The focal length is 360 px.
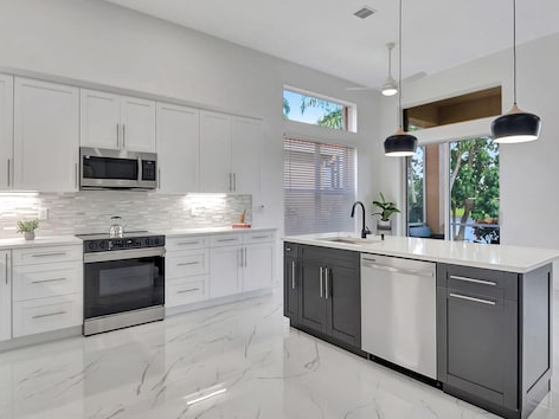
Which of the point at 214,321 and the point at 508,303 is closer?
the point at 508,303

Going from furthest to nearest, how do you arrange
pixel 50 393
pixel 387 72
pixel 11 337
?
pixel 387 72 → pixel 11 337 → pixel 50 393

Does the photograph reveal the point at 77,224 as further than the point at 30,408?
Yes

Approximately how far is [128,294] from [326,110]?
461cm

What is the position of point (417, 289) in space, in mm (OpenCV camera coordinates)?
(988, 571, 2549)

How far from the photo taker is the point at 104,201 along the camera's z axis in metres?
4.25

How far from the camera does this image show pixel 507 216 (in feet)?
18.4

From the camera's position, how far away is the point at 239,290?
15.5 feet

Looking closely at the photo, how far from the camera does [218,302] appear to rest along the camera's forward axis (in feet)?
15.2

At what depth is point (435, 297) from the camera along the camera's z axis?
244 cm

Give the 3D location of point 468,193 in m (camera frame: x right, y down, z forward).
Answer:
(3.36, -0.28, 6.29)

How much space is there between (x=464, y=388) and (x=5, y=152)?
4287 millimetres

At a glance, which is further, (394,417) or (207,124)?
(207,124)

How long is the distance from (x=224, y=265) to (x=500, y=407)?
320 cm

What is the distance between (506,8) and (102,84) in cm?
474

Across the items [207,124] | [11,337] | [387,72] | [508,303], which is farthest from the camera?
[387,72]

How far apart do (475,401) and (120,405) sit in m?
2.30

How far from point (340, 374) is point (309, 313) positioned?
2.67ft

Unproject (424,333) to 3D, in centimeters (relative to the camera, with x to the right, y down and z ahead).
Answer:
(103, 87, 252)

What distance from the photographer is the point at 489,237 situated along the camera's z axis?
19.9 ft

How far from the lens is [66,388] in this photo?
8.53ft

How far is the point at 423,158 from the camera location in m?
6.96

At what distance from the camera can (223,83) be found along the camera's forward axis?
5.12 meters
